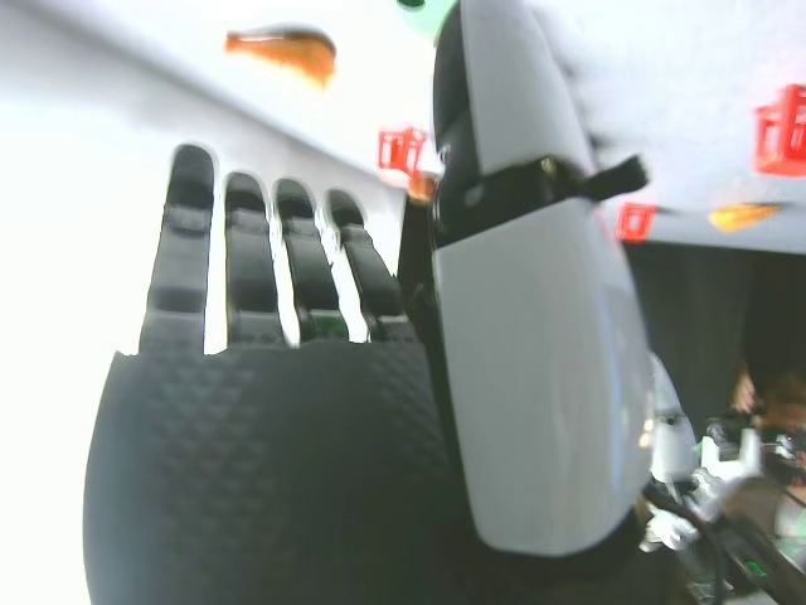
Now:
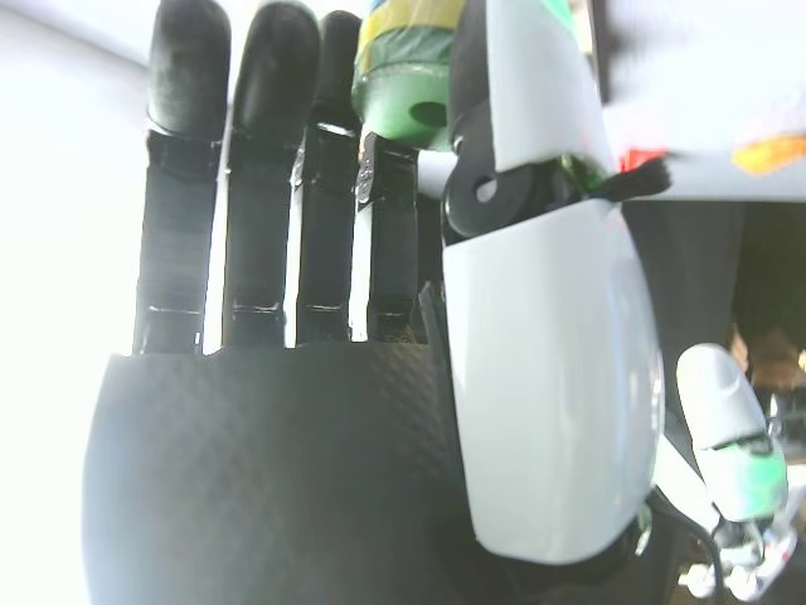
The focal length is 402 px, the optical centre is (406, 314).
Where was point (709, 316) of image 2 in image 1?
[718, 356]
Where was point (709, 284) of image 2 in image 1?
[719, 325]
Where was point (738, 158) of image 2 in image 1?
[713, 218]
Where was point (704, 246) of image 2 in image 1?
[716, 290]
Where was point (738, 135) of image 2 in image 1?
[711, 201]
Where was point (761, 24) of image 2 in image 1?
[689, 138]
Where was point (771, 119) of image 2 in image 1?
[729, 192]
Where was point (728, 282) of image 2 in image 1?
[738, 326]
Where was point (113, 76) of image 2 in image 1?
[251, 129]
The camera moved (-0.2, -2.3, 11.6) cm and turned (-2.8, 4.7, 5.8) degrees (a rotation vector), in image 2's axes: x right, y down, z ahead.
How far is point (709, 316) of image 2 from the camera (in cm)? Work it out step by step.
Match in image 1: (718, 356)
Lens distortion: too large to triangulate
Estimated depth ≈ 81.4 cm
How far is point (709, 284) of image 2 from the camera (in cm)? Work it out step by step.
Match in image 1: (719, 325)
Lens distortion: too large to triangulate
Estimated depth ≈ 79.7 cm
